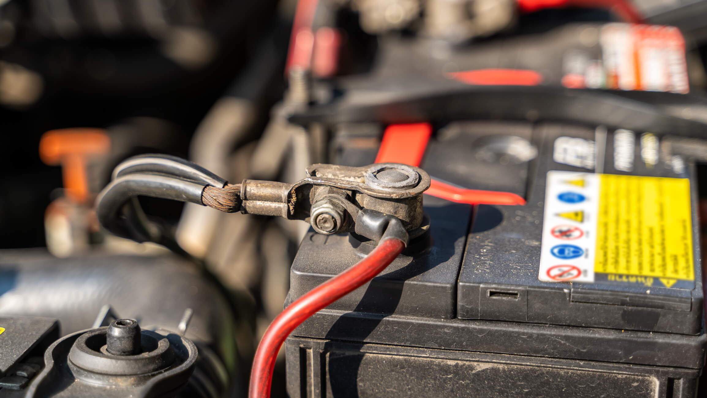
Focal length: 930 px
range to the battery sticker @ (618, 230) ... 38.4 centimeters
point (618, 231) observed depth ... 38.4 centimeters
depth to point (435, 297) ... 35.1 centimeters
point (607, 330) camera range ... 34.5 centimeters
depth of point (602, 117) ... 46.5 centimeters
distance between point (607, 330) and the battery sticker @ (618, 230) ... 5.5 centimeters
estimated 3D distance, point (618, 231) to point (602, 117) ... 9.9 centimeters
